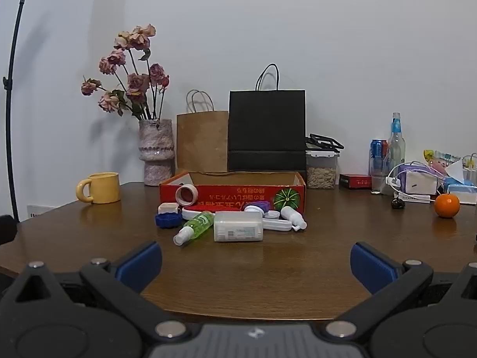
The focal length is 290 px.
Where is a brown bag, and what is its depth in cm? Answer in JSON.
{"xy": [201, 132], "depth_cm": 102.5}
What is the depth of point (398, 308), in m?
0.07
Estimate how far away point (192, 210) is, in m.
0.60
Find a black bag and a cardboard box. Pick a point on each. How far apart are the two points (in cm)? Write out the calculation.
Black bag: at (266, 121), depth: about 94.3 cm
Cardboard box: at (236, 188), depth: about 63.3 cm
Difference across the image: about 21.9 cm
Depth difference = 94.3 - 63.3 = 31.0 cm
Distance = sqrt(difference across the image^2 + depth difference^2) = sqrt(21.9^2 + 31.0^2) = 38.0 cm
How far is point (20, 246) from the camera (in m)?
0.40
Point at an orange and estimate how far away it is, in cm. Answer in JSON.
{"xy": [446, 204], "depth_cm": 56.8}
